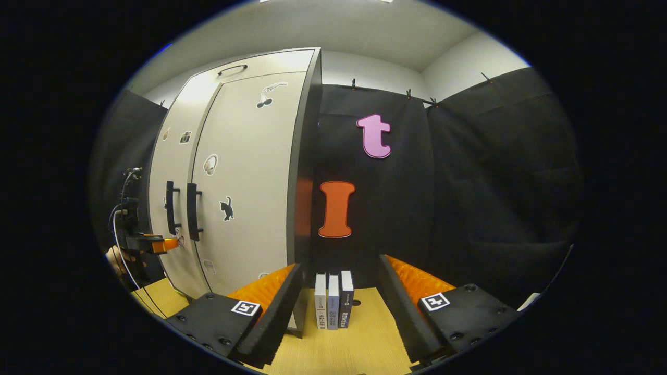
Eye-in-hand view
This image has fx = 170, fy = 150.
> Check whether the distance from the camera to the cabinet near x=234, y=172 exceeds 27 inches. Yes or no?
No.
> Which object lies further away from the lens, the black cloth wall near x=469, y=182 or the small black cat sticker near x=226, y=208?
That's the black cloth wall.
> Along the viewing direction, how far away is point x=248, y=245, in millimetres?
Somewhere near 310 millimetres.
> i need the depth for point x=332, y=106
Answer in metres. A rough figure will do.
The depth is 0.87 metres.
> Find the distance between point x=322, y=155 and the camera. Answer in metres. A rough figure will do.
Roughly 0.84 metres from the viewpoint.
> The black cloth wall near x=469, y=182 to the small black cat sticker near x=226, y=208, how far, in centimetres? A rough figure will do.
Around 101 centimetres, point to point.
